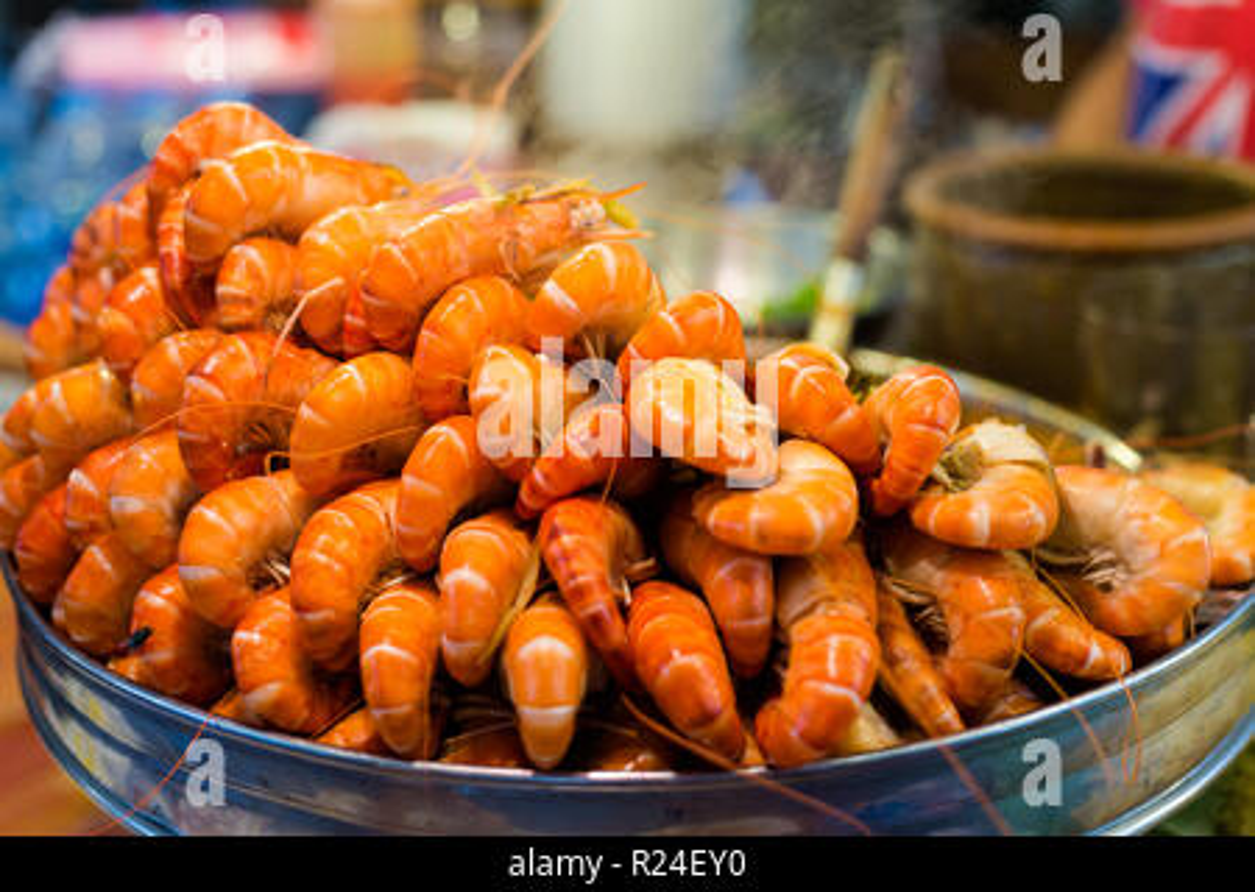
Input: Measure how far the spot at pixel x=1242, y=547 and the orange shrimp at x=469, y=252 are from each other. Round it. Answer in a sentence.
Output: The orange shrimp at x=469, y=252 lies at a distance from the spot at pixel x=1242, y=547 of about 12 inches.
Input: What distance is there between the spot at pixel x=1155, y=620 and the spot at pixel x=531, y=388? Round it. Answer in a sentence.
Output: From the spot at pixel x=1155, y=620 to the spot at pixel x=531, y=388 it is 9 inches.
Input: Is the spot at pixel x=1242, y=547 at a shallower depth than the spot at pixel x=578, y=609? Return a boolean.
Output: False
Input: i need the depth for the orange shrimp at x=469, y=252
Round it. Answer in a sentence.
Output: Looking through the camera, the orange shrimp at x=469, y=252 is about 23 inches away.
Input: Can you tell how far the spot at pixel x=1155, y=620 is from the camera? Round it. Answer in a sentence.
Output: The spot at pixel x=1155, y=620 appears at a camera distance of 22 inches.
